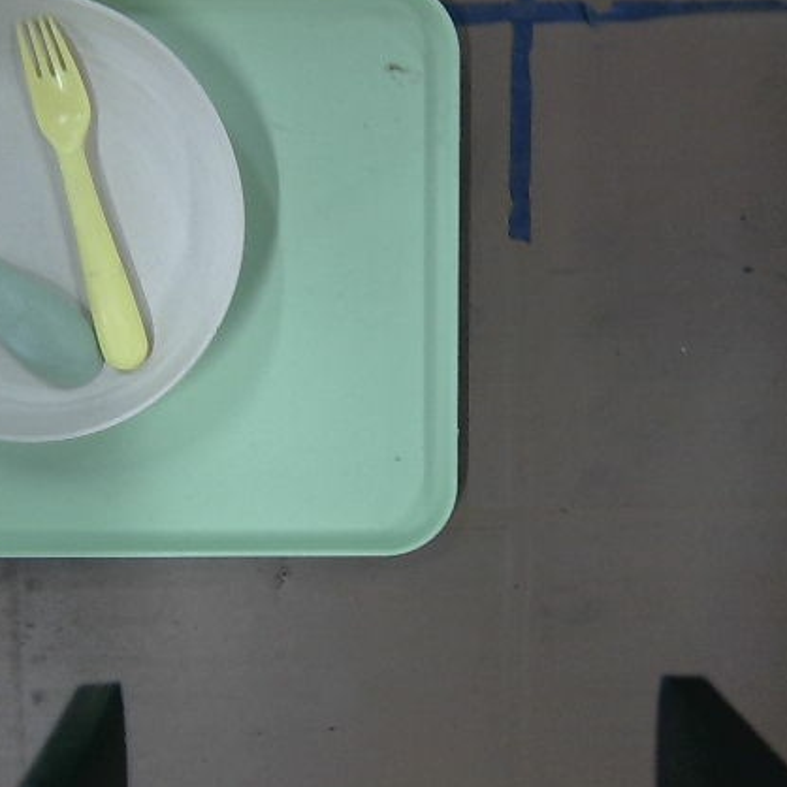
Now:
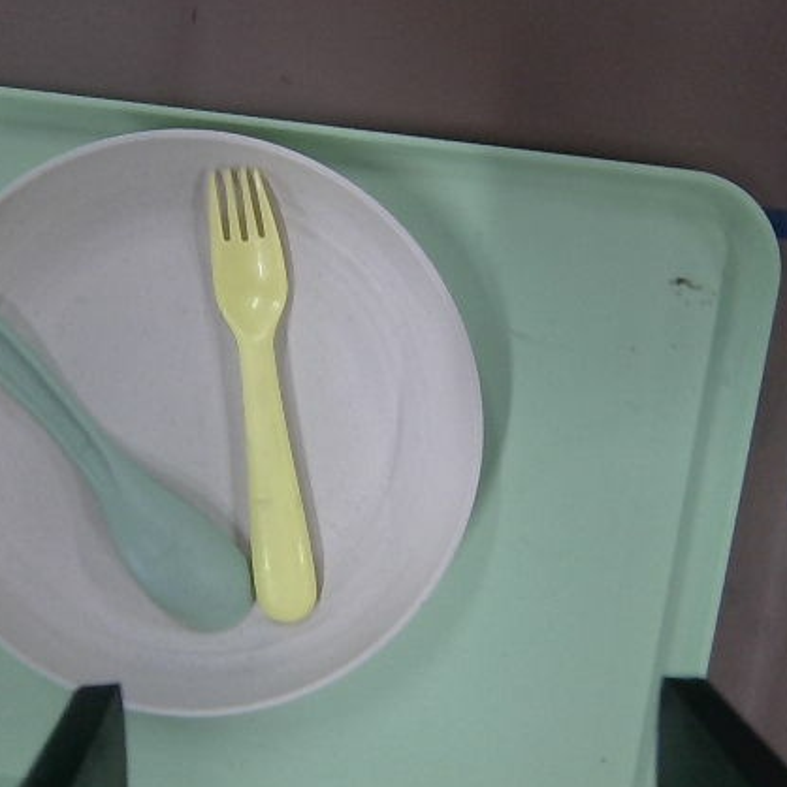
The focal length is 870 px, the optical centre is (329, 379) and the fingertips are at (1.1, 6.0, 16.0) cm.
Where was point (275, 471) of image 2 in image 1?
[98, 249]
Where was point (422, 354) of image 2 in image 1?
[200, 147]
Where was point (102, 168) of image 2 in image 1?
out of view
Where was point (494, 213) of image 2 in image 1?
[243, 32]
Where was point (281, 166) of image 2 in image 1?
[68, 10]
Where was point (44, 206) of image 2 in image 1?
out of view
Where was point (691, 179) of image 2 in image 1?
out of view
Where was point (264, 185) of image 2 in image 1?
[58, 28]
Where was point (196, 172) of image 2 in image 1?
[8, 25]
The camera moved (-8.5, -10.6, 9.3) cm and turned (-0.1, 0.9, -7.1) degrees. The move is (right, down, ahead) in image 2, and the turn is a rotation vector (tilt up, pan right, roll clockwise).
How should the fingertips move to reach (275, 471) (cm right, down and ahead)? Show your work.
Same point in image 1: (98, 249)
Lens distortion: small
With the camera's turn undone = (98, 249) rotated by (0.1, -0.9, 7.1) degrees = (101, 218)
Parallax in y = 218 - 471 = -253 px
Pixels from centre = 218 - 379 = -161 px
Depth = (focal length * move down - pixels from centre * move ahead) / parallax = (870 * (-10.6) - (-161) * 9.3) / (-253) = (-9222 - (-1497.3)) / (-253) = -7724.7 / (-253) = 30.5 cm
Right of the camera = (x - centre x) * depth / focal length = (275 - 329) * 30.5 / 870 = -1.9 cm
Down from the camera = (y - centre y) * depth / focal length = (471 - 379) * 30.5 / 870 = 3.2 cm
Offset = (right, down, depth) - fingertips = (-1.9, 3.2, 30.5) - (1.1, 6.0, 16.0) = (-3.0, -2.8, 14.5) cm
Between the fingers? no
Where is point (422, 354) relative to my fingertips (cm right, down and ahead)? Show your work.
Same point in image 1: (200, 147)
Lens distortion: small
With the camera's turn undone = (200, 147) rotated by (0.1, -0.9, 7.1) degrees = (216, 130)
Parallax in y = 130 - 354 = -224 px
Pixels from centre = 130 - 379 = -249 px
Depth = (focal length * move down - pixels from centre * move ahead) / parallax = (870 * (-10.6) - (-249) * 9.3) / (-224) = (-9222 - (-2315.7)) / (-224) = -6906.3 / (-224) = 30.8 cm
Right of the camera = (x - centre x) * depth / focal length = (422 - 329) * 30.8 / 870 = 3.3 cm
Down from the camera = (y - centre y) * depth / focal length = (354 - 379) * 30.8 / 870 = -0.9 cm
Offset = (right, down, depth) - fingertips = (3.3, -0.9, 30.8) - (1.1, 6.0, 16.0) = (2.2, -6.9, 14.8) cm
Between the fingers? no
